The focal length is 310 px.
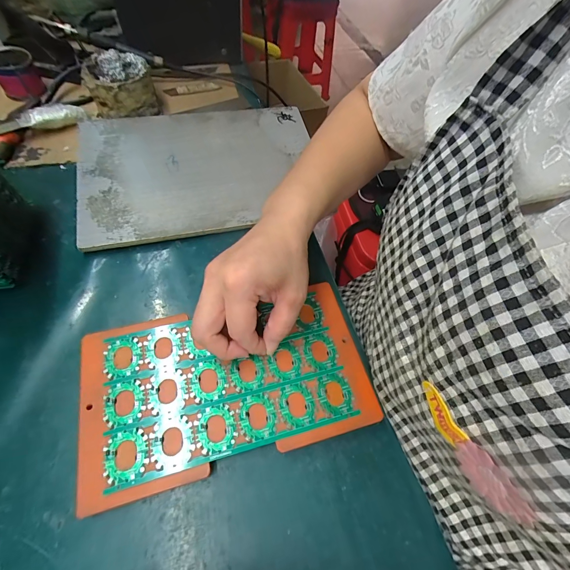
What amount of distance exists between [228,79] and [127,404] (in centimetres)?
52.1

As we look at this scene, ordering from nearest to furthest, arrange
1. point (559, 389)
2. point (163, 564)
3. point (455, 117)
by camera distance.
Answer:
point (559, 389), point (455, 117), point (163, 564)

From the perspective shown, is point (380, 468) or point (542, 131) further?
point (380, 468)

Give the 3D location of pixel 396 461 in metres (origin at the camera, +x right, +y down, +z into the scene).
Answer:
(0.094, 0.148, 0.259)

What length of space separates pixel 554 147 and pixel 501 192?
2.8 centimetres

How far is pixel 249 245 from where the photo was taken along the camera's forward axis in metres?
0.240

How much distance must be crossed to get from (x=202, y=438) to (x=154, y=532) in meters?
0.069

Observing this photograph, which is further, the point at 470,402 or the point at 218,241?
the point at 218,241

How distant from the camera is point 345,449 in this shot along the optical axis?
261 mm

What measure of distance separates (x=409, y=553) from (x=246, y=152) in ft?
1.463

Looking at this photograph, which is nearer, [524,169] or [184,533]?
[524,169]

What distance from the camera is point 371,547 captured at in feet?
0.749

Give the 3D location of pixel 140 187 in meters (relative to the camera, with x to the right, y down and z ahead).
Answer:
(-0.171, -0.116, 0.365)

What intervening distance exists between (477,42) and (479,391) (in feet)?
0.679

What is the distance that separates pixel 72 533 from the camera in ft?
0.724

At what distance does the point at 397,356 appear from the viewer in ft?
0.691

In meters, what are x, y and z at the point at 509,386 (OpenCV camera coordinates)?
(0.093, 0.042, 0.128)

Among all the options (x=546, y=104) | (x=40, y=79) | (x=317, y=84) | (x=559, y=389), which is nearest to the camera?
(x=559, y=389)

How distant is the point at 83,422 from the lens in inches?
9.65

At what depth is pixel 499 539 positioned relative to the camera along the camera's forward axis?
0.188 meters

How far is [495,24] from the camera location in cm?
18.2

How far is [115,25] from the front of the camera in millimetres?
473

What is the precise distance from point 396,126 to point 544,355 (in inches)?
10.31
